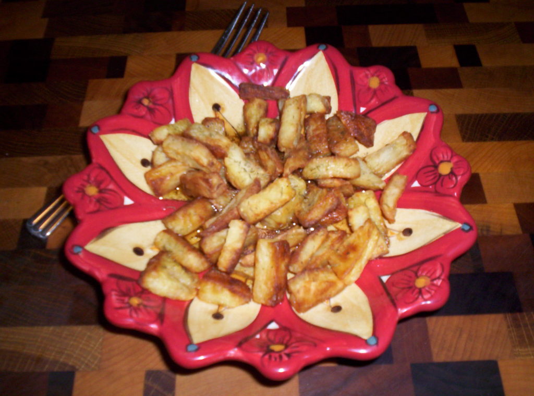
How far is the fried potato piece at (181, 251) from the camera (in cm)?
29.7
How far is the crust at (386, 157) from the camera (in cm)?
32.4
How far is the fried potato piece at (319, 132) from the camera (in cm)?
34.2
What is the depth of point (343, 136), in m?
0.33
